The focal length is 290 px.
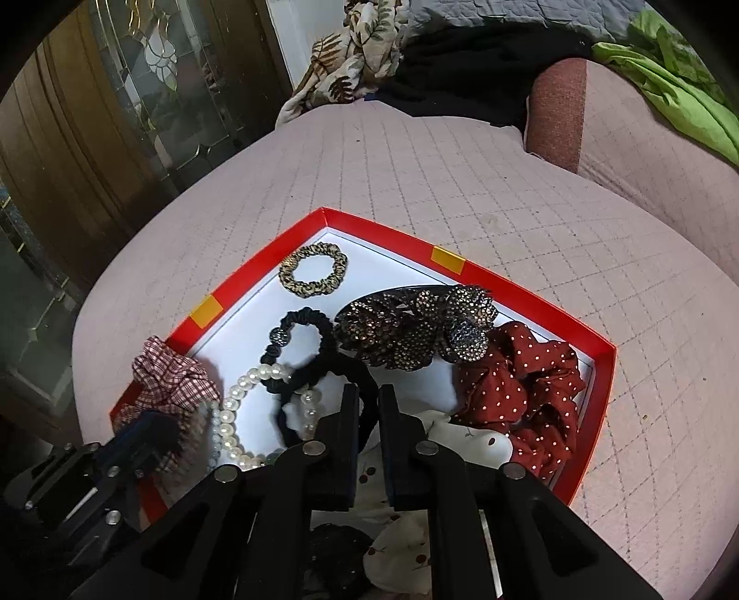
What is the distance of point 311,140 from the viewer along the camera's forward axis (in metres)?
0.43

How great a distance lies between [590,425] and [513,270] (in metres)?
0.14

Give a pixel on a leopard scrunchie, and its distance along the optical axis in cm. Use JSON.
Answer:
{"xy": [314, 269], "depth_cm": 22.4}

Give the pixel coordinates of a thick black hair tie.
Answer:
(323, 374)

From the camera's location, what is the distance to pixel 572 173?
0.992ft

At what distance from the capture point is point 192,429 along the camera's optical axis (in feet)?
0.48

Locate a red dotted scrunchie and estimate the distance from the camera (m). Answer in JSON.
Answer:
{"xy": [522, 393], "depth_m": 0.122}

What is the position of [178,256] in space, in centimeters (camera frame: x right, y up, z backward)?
(-24.1, 8.0, -30.5)

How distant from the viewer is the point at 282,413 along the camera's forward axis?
6.30 inches

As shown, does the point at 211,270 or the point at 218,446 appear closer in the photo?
the point at 218,446

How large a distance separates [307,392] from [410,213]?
0.646ft

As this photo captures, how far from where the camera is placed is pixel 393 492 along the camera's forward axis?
0.07 m

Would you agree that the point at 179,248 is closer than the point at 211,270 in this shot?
No

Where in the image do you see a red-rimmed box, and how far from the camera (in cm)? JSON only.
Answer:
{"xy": [545, 303], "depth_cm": 15.2}

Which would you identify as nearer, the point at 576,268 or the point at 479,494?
the point at 479,494

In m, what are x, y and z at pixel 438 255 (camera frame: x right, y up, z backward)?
(0.052, 0.045, -0.193)

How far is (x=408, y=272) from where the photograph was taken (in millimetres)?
209

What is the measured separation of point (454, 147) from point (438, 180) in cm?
10.4

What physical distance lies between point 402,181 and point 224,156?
804 millimetres

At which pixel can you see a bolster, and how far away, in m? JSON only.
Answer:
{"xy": [559, 115], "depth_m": 0.279}

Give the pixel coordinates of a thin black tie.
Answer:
(295,339)

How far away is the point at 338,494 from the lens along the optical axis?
0.06 metres

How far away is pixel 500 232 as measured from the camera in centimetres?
23.6
